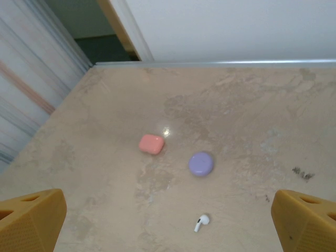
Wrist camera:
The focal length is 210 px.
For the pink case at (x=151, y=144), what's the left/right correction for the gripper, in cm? 4.2 cm left
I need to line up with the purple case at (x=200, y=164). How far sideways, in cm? 6.1 cm right
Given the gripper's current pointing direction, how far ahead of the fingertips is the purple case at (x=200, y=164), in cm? 26.2 cm
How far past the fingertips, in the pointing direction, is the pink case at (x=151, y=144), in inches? 13.5 in
